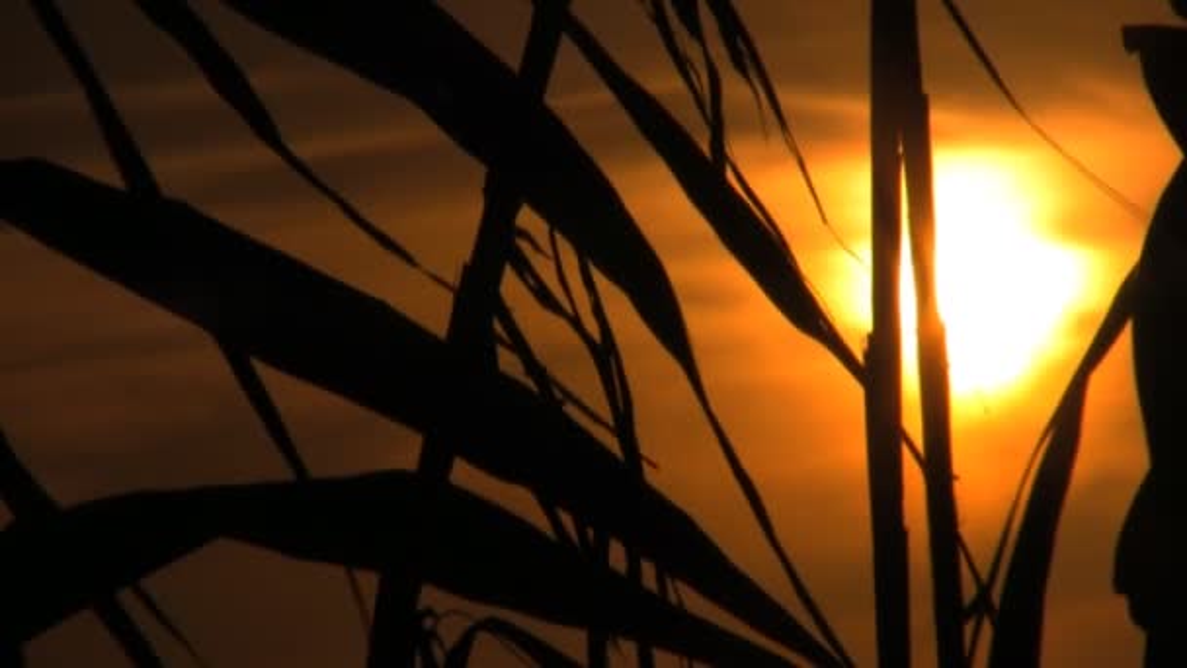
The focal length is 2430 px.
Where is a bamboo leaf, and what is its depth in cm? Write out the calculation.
Position in the image: (719, 204)
Endpoints: (571, 16), (859, 375)
Size in the image = sqrt((859 - 571)^2 + (375 - 16)^2) = 460 px
Actual size: about 30.0 cm
Depth = focal length * actual size / size in the image = 2430 * 30.0 / 460 = 158.5 cm
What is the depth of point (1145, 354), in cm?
151.2
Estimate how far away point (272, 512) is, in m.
1.26
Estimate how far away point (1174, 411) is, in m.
1.50
